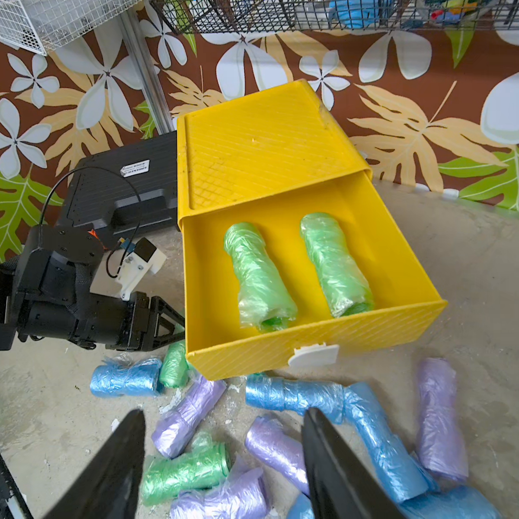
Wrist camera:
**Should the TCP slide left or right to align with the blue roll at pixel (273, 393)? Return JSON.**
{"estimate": "right"}

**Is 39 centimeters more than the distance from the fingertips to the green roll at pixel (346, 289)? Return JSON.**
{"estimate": true}

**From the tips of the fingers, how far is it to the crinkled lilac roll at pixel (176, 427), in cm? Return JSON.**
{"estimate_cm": 30.2}

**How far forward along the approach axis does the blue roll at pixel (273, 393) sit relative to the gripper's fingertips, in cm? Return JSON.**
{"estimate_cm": 18.5}

